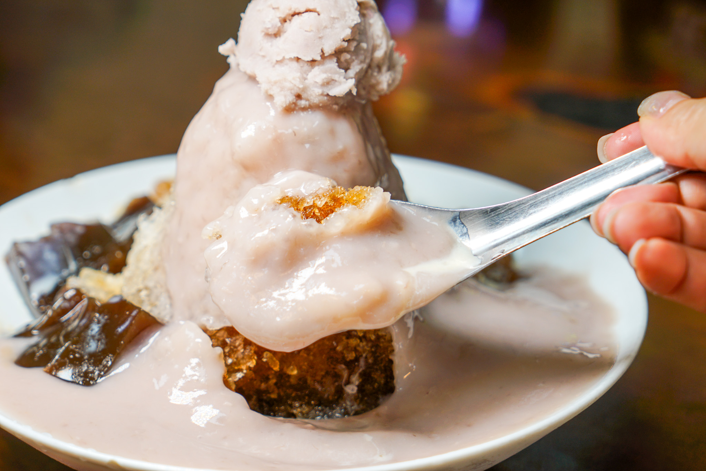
The metal spoon has a depth from the camera of 7.0 in.
The point at 652,393 appears at a camera distance of 8.7 in.
In camera coordinates, the point at 269,322 has a depth of 6.6 in.
Of the point at 692,391 and the point at 178,398, the shallower in depth is the point at 178,398.
The 3D distance between the point at 178,398 and the metal spoon at 543,208 comes to 3.7 in.
The point at 652,393 and the point at 692,391 sit about 0.5 in from each other.
